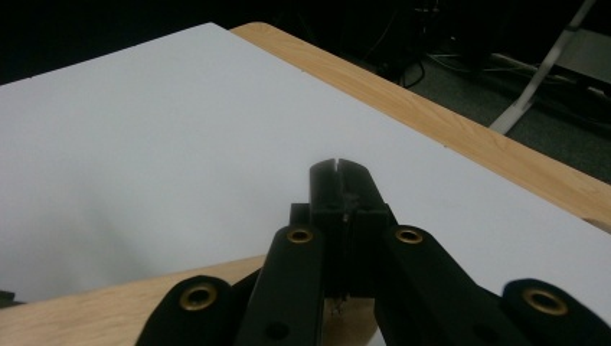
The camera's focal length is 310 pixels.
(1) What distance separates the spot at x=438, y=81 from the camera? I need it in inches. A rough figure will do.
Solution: 63 inches
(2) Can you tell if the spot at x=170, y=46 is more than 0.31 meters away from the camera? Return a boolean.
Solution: true
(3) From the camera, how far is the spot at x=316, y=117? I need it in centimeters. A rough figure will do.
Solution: 34 centimeters
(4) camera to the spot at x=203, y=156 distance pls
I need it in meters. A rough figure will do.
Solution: 0.29 meters
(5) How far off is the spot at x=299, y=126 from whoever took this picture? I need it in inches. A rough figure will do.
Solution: 13 inches
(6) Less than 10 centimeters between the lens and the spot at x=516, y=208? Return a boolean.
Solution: false
